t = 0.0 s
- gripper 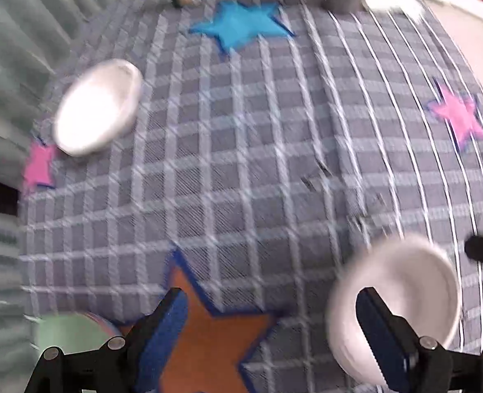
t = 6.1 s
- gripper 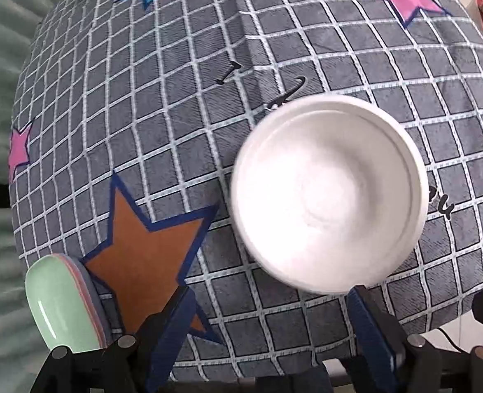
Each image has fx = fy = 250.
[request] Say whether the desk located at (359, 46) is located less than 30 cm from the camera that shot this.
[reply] yes
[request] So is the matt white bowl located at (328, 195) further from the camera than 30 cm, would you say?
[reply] no
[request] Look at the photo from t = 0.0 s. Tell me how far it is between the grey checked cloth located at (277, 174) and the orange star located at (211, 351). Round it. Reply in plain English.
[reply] approx 21 cm
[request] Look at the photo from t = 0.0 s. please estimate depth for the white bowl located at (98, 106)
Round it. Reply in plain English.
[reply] About 33 cm from the camera.
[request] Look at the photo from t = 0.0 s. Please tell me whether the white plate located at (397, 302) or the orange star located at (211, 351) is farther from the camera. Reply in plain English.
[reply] The farther one is the orange star.
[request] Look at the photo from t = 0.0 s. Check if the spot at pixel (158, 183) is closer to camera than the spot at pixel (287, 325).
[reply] no
